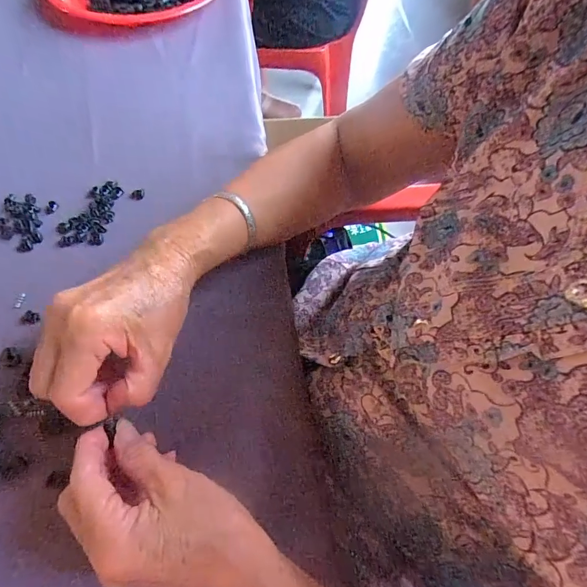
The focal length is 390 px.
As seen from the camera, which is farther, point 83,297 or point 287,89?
point 287,89

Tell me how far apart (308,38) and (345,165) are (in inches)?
25.10

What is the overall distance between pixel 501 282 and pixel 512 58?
4.73 inches

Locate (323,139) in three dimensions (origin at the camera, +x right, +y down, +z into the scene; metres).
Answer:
(0.023, -0.136, 0.349)

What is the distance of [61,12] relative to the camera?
18.24 inches

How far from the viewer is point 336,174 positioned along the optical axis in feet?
1.22

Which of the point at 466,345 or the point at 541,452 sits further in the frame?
the point at 466,345

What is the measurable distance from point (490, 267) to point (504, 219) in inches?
1.21

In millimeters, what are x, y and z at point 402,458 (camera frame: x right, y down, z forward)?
(73, 114, 281)

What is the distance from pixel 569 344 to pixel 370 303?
0.14m

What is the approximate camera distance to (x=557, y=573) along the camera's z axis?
193 millimetres

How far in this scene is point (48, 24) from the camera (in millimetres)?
460

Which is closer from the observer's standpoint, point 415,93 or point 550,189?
point 550,189

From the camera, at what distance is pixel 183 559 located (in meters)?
0.19

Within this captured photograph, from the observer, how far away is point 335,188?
377 millimetres

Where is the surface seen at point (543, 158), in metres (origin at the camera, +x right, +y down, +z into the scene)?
(0.123, -0.068, 0.213)

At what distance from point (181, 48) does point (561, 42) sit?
44.4 cm

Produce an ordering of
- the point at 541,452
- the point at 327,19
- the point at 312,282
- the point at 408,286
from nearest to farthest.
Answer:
1. the point at 541,452
2. the point at 408,286
3. the point at 312,282
4. the point at 327,19

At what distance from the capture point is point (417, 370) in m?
0.24

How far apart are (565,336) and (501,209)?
78mm

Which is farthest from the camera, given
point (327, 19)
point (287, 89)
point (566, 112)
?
point (287, 89)

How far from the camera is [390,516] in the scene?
0.970ft

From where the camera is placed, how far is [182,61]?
1.638 ft
